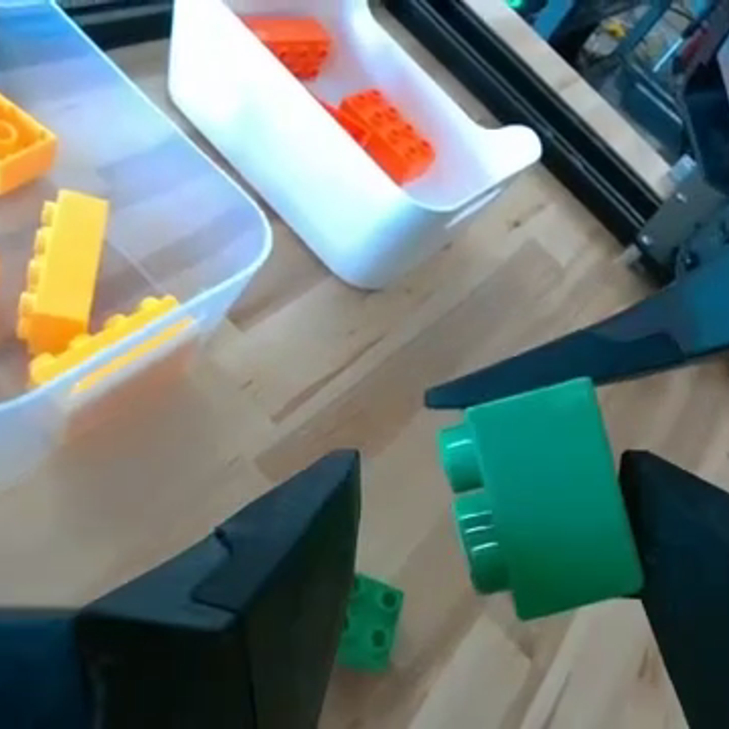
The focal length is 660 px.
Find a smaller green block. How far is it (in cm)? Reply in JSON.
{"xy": [371, 620], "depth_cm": 26.8}
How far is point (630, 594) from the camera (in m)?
0.095
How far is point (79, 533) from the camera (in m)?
0.251
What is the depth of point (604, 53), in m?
2.496
